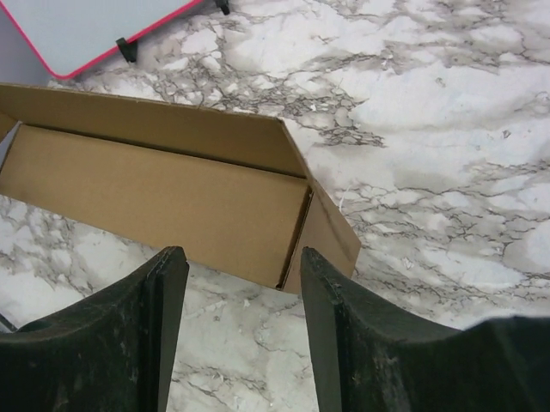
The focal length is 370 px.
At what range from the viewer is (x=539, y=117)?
1.107ft

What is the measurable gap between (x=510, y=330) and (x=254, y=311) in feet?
1.174

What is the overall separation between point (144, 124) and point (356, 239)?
0.206 metres

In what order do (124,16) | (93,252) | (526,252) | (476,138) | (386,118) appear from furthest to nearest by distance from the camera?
(124,16) > (93,252) > (386,118) > (476,138) > (526,252)

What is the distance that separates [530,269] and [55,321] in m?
0.346

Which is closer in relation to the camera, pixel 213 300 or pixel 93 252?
pixel 213 300

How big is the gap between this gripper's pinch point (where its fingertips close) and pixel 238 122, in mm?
58

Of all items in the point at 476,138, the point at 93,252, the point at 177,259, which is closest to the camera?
the point at 177,259

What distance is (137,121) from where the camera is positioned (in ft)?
0.678

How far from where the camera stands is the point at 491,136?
346 mm

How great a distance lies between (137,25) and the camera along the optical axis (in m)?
0.504

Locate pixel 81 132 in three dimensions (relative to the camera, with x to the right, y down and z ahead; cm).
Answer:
(-14.2, -5.4, 26.4)

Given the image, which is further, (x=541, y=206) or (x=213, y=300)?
(x=213, y=300)

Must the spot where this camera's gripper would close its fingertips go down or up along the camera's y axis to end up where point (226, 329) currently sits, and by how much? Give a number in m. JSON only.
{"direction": "down", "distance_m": 0.107}

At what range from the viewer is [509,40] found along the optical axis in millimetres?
364

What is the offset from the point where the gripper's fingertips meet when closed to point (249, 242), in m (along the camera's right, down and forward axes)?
(0.000, 0.000, 0.051)

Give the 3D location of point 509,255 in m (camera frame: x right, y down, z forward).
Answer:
(0.194, 0.041, 0.317)

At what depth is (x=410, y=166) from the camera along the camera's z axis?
0.363 metres

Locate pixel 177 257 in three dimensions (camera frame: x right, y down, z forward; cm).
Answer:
(-3.4, 1.8, 12.8)

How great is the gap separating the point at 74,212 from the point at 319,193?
168 millimetres

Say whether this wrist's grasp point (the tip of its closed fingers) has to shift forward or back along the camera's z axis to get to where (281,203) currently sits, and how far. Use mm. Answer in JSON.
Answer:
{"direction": "forward", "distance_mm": 51}

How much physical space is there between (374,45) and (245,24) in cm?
17.4

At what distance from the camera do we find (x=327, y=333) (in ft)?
0.283

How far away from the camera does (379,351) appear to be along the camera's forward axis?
5.1cm

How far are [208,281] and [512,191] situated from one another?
301 mm

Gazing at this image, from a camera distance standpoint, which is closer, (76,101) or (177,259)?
(177,259)

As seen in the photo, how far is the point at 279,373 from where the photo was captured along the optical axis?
1.151ft
